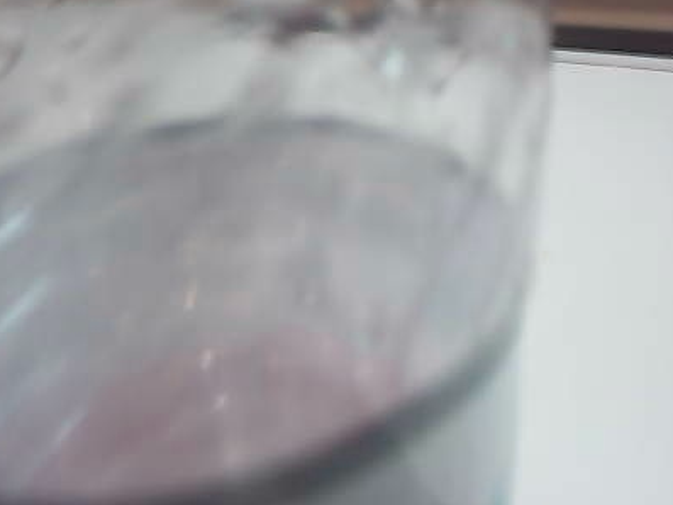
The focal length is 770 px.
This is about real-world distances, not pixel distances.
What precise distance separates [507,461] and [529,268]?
0.095 m

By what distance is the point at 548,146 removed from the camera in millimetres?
373

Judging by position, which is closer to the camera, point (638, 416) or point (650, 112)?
point (638, 416)

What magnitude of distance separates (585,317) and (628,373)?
2.9 centimetres

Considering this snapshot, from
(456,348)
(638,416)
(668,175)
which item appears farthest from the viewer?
(668,175)

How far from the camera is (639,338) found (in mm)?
250

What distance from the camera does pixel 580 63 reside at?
18.16 inches

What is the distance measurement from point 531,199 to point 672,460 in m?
0.148

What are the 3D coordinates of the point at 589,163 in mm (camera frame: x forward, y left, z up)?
(355, -115, 41)

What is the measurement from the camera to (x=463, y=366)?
0.248m

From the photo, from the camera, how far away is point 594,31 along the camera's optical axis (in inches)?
20.12

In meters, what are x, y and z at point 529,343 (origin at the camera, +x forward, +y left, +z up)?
(0.253, -0.063, -0.029)

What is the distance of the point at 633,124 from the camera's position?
384mm

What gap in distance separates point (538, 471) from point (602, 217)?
0.455ft

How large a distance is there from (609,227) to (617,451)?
11.9cm

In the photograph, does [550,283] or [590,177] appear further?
[590,177]

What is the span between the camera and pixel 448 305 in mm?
277

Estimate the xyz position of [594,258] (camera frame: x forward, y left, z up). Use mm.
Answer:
(290, -96, -2)

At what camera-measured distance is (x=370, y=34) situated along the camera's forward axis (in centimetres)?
43.7

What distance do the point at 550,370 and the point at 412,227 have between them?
0.316ft

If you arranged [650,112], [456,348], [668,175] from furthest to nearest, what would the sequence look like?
1. [650,112]
2. [668,175]
3. [456,348]

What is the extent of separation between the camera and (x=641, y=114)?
0.395 m

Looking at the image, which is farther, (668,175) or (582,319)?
(668,175)
